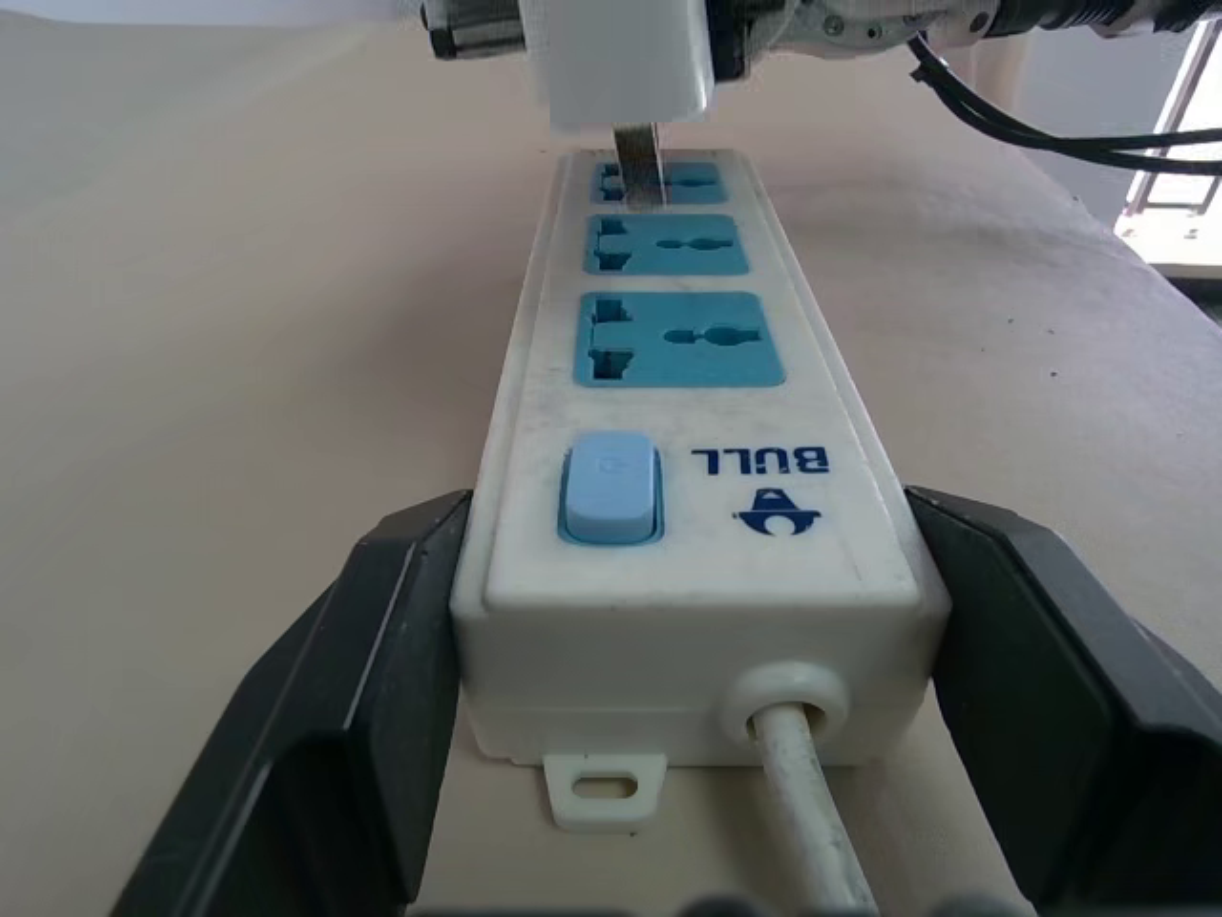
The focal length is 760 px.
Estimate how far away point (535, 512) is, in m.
0.10
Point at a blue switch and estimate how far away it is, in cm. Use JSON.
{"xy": [608, 501], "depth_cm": 8.9}
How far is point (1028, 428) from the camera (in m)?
0.17
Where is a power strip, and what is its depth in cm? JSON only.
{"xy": [694, 553], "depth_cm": 8.6}
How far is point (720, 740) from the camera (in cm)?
9.6
